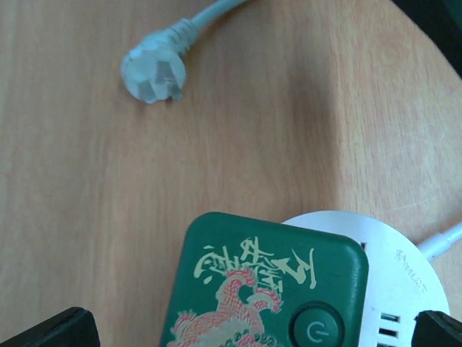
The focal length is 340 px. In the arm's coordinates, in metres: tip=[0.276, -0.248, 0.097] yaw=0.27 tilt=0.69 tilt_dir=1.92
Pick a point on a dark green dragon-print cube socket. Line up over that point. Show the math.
Dark green dragon-print cube socket: at (261, 336)
Going straight down, the gripper lands at: (256, 328)
Offset right in the picture ~ 0.002 m
Offset up in the picture ~ -0.001 m
Picture right, in the arm's axes = (cos(yaw), sin(yaw)) = (cos(0.27), sin(0.27)) = (0.964, 0.267)
Picture up, in the arm's axes = (-sin(yaw), cos(yaw)) = (-0.267, 0.964)
Move = offset right * picture right + offset up * picture up = 0.002 * (0.964, 0.267) + (-0.001) * (-0.267, 0.964) = (0.002, 0.000) m
New position = tip + move = (0.276, -0.248) + (0.002, 0.000) = (0.278, -0.248) m
Distance to move = sqrt(0.002**2 + 0.000**2) = 0.002 m
Lined up already (within 0.02 m)? 0.002 < 0.02, so yes
